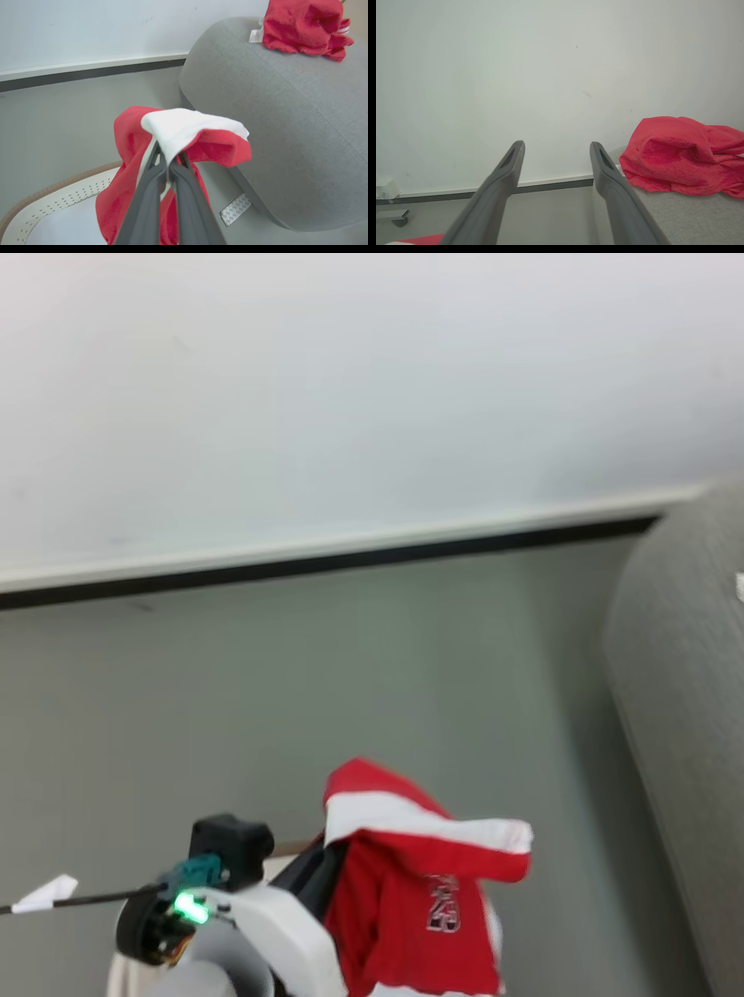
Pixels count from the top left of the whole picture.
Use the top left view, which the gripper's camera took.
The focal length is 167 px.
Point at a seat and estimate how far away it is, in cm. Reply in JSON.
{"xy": [286, 101], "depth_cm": 32.0}
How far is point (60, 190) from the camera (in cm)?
28.3
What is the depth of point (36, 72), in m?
0.50
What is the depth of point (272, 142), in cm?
34.4
